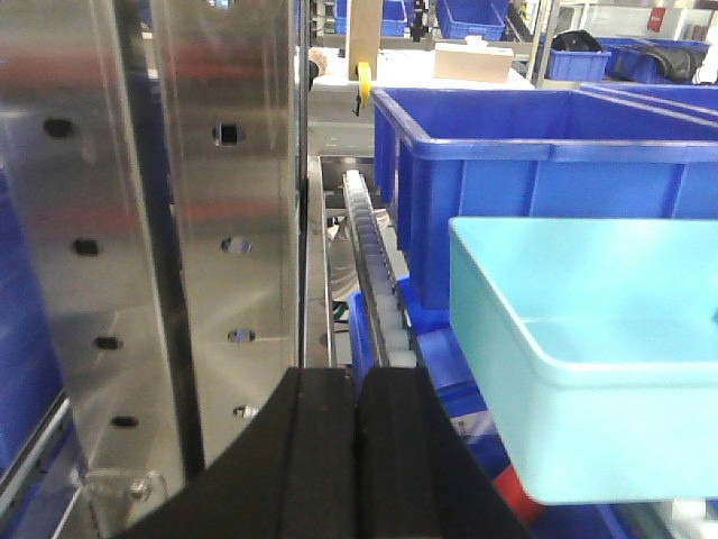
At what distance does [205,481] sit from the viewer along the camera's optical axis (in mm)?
77

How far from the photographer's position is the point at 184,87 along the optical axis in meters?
0.212

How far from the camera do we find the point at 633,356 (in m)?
0.506

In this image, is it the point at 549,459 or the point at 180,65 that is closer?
the point at 180,65

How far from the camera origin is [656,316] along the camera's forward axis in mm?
553

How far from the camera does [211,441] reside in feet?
0.979

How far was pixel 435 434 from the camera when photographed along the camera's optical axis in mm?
90

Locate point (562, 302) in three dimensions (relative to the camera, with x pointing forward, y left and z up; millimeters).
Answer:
(544, -210, -58)

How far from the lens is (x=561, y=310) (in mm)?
548

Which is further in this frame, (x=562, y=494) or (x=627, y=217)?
(x=627, y=217)

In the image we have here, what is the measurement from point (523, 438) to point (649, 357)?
0.235 m

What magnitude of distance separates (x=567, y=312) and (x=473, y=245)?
130mm

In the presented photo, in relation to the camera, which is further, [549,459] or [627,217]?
[627,217]

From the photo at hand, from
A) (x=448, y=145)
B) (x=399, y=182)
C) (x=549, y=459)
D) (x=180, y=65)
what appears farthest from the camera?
(x=399, y=182)

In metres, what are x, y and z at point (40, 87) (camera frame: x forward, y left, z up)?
(0.207, 0.114, 0.058)

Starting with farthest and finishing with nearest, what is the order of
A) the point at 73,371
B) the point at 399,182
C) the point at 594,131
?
the point at 594,131, the point at 399,182, the point at 73,371

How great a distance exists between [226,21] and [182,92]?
0.031m

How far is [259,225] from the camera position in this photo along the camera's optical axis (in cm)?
24.3

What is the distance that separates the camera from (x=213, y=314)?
0.264 metres

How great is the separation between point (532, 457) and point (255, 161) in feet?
0.793

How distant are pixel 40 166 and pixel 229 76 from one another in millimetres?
85

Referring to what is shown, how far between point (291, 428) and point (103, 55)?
168 millimetres

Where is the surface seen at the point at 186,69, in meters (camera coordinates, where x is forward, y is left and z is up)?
(0.209, 0.061, 0.066)
